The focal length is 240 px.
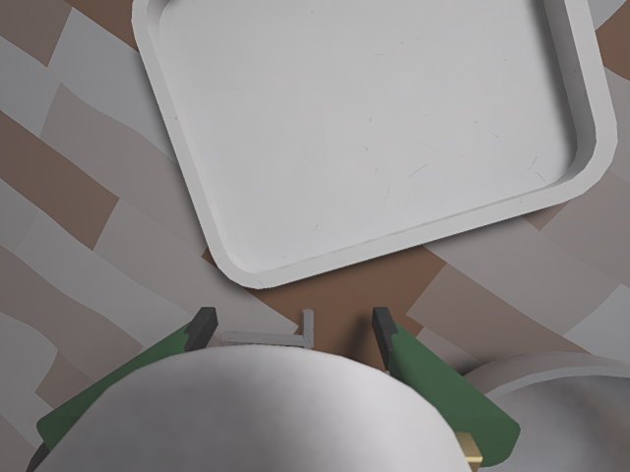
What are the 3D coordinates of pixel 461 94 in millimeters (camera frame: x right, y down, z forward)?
(60, -58, 99)

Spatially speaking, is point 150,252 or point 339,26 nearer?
point 339,26

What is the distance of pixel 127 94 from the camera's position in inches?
4.67

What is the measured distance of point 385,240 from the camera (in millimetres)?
101

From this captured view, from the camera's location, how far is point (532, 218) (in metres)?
0.10

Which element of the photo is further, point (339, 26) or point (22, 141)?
point (22, 141)

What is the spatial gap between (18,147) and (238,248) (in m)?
0.13

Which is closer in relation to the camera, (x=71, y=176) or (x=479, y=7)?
(x=479, y=7)

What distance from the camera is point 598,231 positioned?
0.332 feet

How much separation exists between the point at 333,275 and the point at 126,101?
13.2cm

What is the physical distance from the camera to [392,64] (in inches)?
3.98

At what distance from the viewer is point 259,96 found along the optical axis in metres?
0.11

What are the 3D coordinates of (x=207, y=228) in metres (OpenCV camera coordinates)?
(-0.049, -0.003, 0.110)

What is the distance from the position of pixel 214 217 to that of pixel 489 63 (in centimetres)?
13.1

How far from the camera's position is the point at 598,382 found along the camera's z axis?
9.6 cm

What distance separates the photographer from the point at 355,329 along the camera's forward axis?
0.12m

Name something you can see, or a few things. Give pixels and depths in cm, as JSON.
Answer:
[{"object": "hex key", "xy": [276, 337], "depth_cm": 11.8}, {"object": "tray", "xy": [372, 121], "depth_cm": 10.4}, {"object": "bowl", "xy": [561, 410], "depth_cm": 10.6}]

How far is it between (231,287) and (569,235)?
0.502 ft
